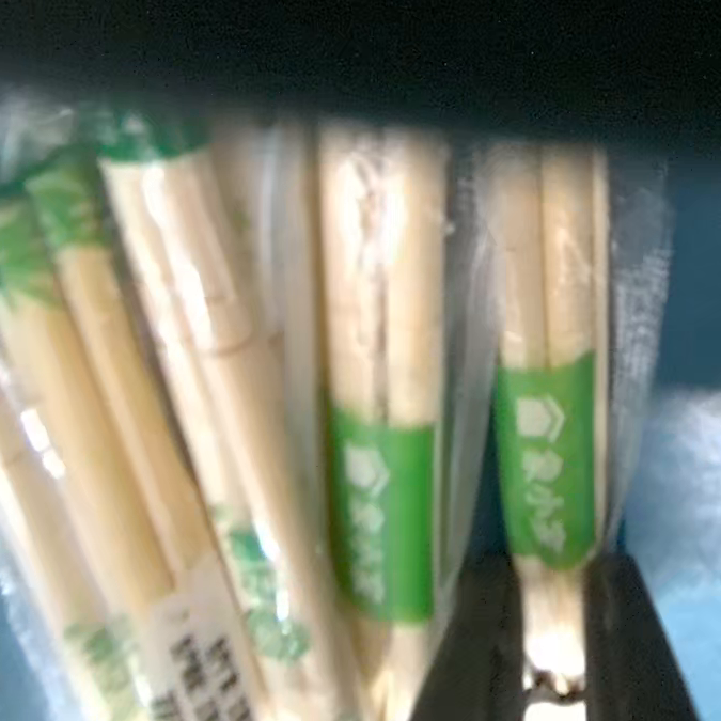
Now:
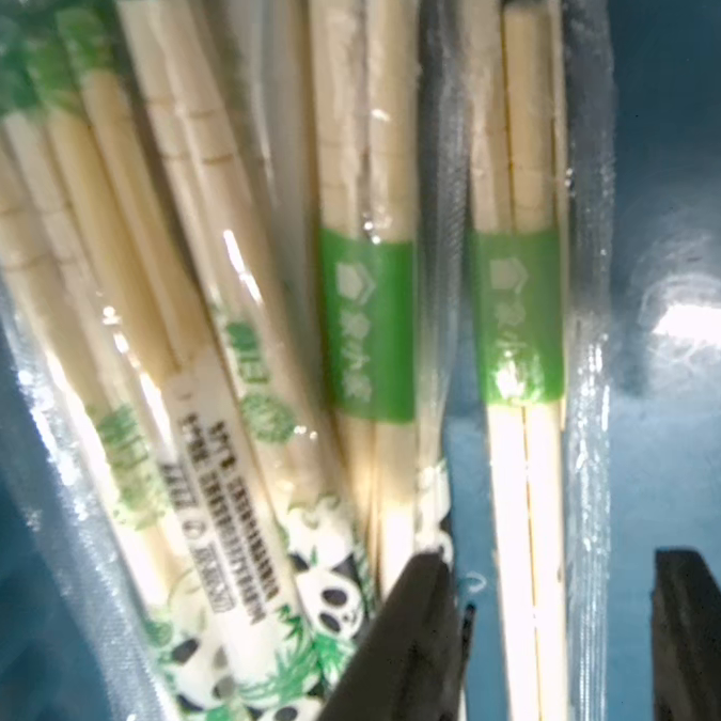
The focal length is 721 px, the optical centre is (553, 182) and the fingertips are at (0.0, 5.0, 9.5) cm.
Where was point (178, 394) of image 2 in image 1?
[172, 616]
